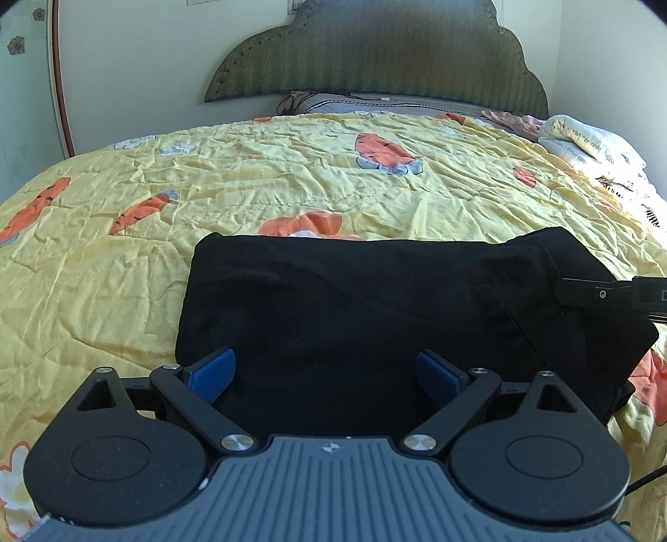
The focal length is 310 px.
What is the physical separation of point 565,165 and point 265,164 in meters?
0.732

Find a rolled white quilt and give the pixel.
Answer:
(584, 142)

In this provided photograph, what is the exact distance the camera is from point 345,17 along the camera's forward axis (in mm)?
1023

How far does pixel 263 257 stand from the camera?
19.9cm

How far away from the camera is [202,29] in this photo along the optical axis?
0.929m

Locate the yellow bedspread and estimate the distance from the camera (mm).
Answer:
(271, 184), 349 mm

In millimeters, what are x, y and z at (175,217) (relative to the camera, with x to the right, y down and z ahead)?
(-162, -65, 293)

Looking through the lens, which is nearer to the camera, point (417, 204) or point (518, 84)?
point (417, 204)

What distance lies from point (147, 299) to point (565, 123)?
3.790 feet

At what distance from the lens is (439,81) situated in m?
1.327

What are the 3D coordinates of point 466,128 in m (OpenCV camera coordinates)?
(0.346, -0.387, 0.671)

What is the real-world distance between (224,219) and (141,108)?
131.0cm

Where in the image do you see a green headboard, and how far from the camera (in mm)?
(375, 54), 1177 mm

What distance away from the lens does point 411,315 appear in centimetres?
17.2

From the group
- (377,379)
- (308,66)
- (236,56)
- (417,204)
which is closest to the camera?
(377,379)

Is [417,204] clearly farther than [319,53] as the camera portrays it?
No

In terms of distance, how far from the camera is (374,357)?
0.157m

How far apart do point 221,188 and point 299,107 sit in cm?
93.5

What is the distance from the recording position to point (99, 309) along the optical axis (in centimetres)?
19.0

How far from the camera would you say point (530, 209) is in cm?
34.2
